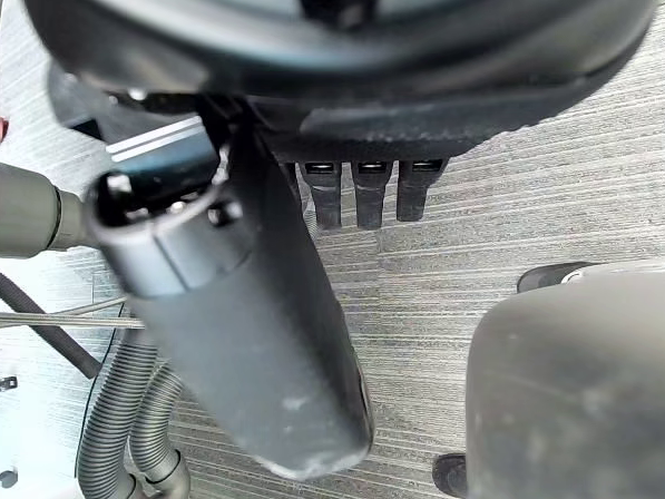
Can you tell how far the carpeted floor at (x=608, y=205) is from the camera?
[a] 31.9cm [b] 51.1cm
b
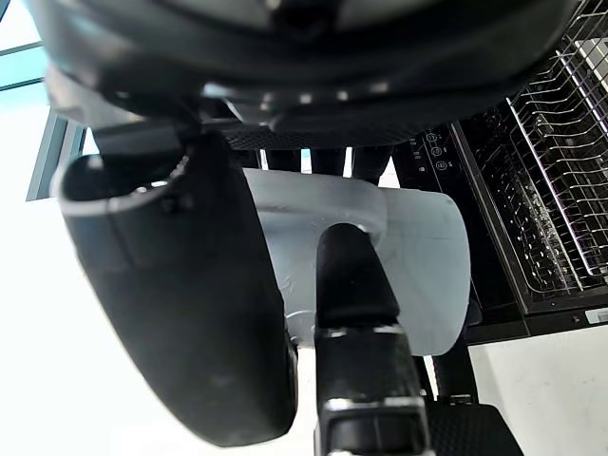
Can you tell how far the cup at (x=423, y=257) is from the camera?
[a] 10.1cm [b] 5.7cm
a
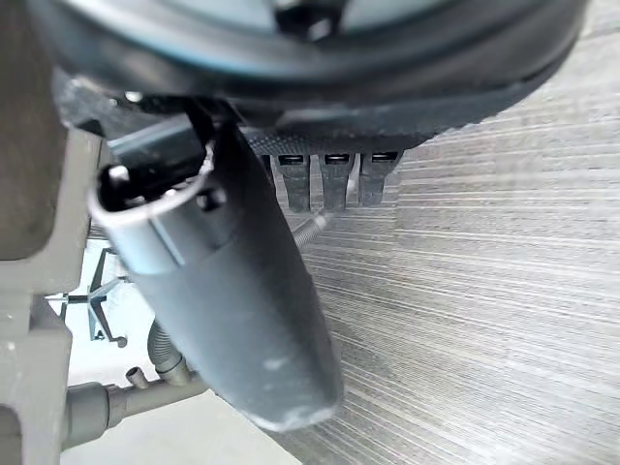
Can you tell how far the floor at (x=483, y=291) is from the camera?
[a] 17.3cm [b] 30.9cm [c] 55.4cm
c
